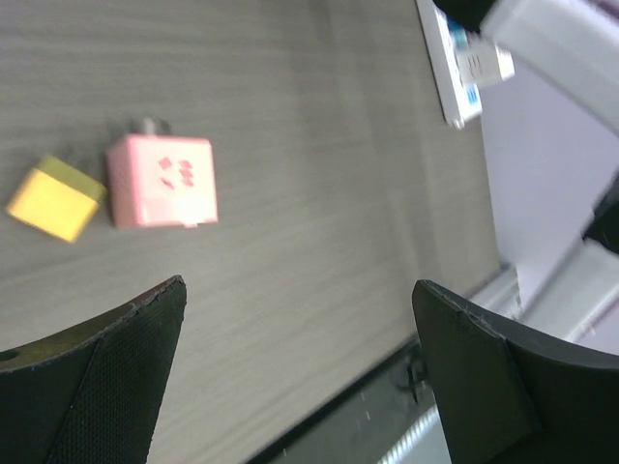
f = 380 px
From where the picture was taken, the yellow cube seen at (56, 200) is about 24 centimeters away.
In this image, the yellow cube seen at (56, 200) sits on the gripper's left.
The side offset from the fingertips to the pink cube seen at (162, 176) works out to 10 centimeters left.
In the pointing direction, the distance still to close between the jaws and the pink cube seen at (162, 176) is 11 centimeters.
